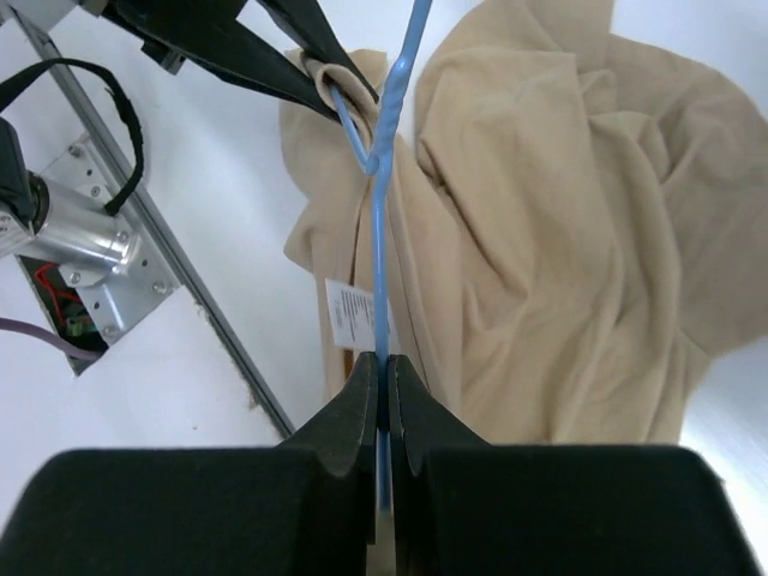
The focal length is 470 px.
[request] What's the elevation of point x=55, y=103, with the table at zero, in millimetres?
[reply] Its height is 0 millimetres.
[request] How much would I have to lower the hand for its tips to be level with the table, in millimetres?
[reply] The drop is 209 millimetres.
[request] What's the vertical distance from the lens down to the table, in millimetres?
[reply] It's 355 millimetres up.
